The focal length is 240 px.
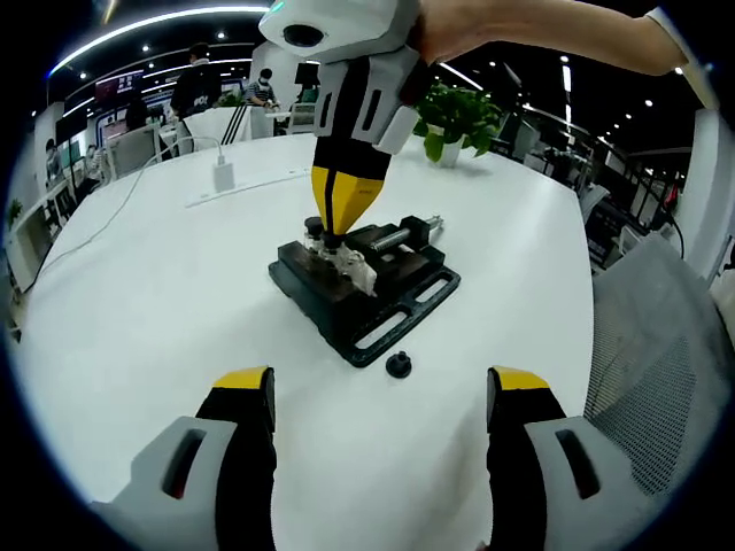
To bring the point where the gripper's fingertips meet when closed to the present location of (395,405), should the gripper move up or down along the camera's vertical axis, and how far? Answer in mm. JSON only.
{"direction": "down", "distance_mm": 33}

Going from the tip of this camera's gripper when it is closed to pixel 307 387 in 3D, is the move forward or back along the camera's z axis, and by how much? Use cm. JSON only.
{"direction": "forward", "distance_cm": 2.8}

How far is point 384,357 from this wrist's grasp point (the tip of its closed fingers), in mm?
57

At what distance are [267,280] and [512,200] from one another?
625 millimetres

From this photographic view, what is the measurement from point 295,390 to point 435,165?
0.750m

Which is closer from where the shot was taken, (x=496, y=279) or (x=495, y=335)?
(x=495, y=335)

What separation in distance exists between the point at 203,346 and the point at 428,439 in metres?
0.177

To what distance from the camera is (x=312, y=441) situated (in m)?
0.115

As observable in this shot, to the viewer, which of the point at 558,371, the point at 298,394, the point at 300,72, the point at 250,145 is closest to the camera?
the point at 298,394

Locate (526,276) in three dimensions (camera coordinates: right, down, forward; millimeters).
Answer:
(203, 11, 285)

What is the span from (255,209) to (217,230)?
0.243 feet

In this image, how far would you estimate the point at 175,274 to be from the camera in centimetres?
19.8

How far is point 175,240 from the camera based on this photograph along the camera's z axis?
0.244 m

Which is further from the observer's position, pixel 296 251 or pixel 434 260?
pixel 434 260

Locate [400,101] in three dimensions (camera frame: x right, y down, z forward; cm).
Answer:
(1.3, -9.1, 11.0)

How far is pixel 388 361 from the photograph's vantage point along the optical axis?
6.47 inches

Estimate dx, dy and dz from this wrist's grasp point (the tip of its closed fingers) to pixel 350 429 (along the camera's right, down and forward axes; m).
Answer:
(-0.020, 0.041, 0.010)

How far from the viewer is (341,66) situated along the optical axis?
12.3 centimetres

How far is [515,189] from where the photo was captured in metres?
0.688

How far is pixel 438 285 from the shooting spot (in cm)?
24.5

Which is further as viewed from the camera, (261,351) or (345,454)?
(261,351)

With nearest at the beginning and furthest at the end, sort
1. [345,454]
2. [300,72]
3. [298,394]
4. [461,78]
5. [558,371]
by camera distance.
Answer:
[345,454], [298,394], [558,371], [300,72], [461,78]

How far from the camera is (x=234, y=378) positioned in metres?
0.083

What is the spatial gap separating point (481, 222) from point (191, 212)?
0.501m

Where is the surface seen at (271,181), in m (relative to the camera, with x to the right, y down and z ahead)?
(-0.208, -0.170, 0.428)

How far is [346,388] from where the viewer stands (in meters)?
0.148

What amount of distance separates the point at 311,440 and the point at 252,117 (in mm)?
1259
